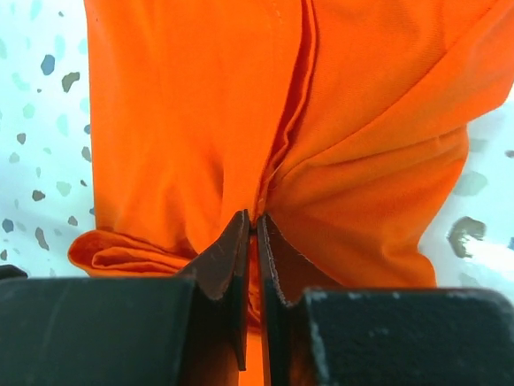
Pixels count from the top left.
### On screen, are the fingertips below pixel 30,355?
No.

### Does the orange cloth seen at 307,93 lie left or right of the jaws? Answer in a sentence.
To reach the orange cloth seen at 307,93, the hand has to go right.

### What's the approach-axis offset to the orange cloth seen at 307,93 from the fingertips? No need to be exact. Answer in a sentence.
The along-axis distance from the fingertips to the orange cloth seen at 307,93 works out to 5 centimeters.

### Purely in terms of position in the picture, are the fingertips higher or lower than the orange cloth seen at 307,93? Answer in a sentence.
The fingertips are lower in the picture.

